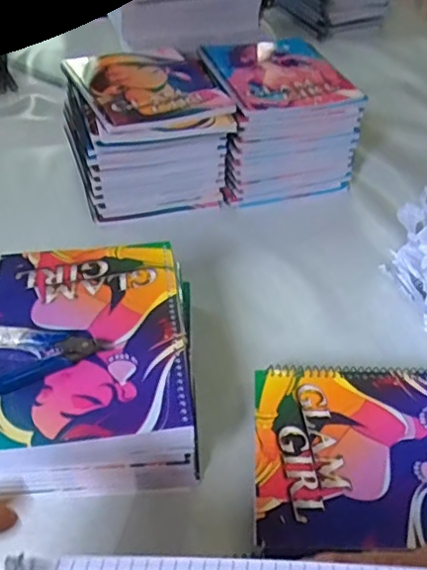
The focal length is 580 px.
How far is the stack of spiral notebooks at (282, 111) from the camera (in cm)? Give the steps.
Endpoints: (284, 38), (284, 200)
Actual span ≈ 21.0 cm
Span in pixels = 200 − 38 = 162 px
Distance = focal length × actual span / span in pixels = 580 × 21.0 / 162 = 75.2 cm
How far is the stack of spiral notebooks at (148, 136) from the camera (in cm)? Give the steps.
Endpoints: (64, 128), (237, 128)
Actual span ≈ 21.6 cm
Span in pixels = 237 − 64 = 173 px
Distance = focal length × actual span / span in pixels = 580 × 21.6 / 173 = 72.4 cm
